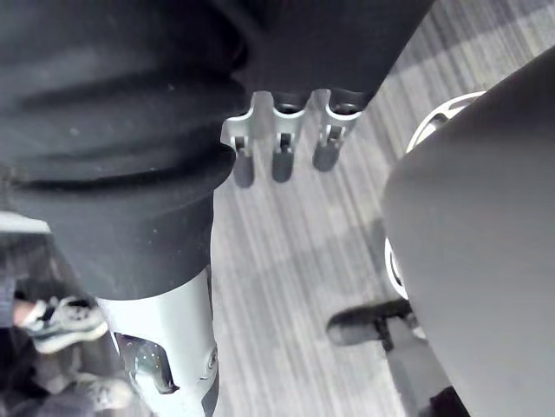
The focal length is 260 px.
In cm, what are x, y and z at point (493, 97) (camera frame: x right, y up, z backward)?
(8.0, 4.2, -9.2)

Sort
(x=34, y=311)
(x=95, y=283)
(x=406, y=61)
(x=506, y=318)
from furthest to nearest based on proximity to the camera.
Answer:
(x=34, y=311) → (x=406, y=61) → (x=506, y=318) → (x=95, y=283)

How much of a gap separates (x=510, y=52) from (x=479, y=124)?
2.061 ft

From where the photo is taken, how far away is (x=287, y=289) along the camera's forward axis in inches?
25.05

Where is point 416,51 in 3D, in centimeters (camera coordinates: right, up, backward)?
(31.5, 34.5, -55.2)

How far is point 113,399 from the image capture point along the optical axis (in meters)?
0.717

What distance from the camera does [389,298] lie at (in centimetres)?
55.0

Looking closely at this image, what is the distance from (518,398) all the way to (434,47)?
0.666 m

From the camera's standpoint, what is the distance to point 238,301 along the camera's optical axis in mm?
671

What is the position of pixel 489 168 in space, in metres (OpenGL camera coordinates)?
(0.074, 0.016, -0.087)

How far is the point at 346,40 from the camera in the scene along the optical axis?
3.00 inches

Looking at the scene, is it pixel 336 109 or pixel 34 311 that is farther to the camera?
pixel 34 311

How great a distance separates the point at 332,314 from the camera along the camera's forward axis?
0.591 m

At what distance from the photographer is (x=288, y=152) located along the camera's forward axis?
15.9 centimetres

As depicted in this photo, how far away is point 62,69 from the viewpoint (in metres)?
0.038

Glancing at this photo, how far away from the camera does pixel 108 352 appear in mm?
787

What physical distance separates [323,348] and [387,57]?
0.636 meters

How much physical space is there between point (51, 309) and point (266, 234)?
0.633m

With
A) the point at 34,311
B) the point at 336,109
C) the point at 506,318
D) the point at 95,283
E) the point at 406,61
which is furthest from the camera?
the point at 34,311

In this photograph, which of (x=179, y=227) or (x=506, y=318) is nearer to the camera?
(x=179, y=227)

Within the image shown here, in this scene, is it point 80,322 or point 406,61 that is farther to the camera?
point 80,322

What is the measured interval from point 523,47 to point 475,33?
0.090 metres

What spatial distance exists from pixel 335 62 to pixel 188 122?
0.194 feet
